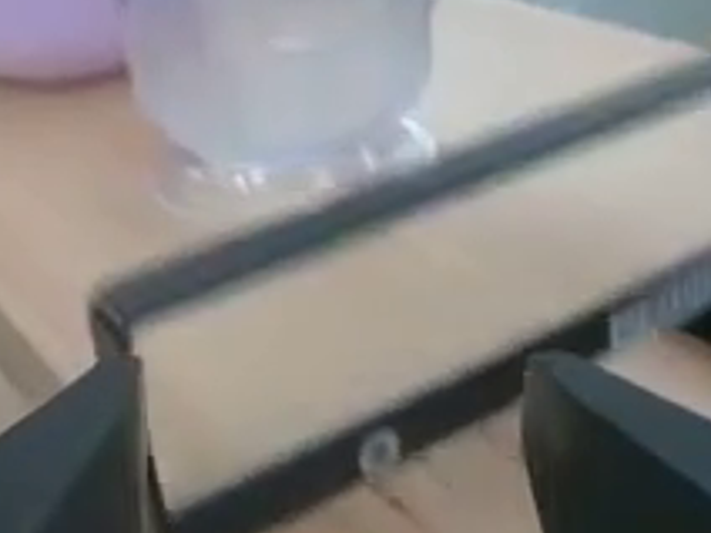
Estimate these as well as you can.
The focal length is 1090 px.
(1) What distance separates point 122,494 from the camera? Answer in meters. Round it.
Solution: Looks like 0.09 meters.
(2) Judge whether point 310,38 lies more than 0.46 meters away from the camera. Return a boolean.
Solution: False
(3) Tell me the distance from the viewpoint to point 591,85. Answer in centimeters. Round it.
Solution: 28 centimeters from the camera.
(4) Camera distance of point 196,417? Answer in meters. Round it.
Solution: It's about 0.17 meters away.
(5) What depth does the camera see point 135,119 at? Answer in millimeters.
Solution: 279 millimeters or so.
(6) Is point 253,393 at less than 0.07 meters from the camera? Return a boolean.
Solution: False
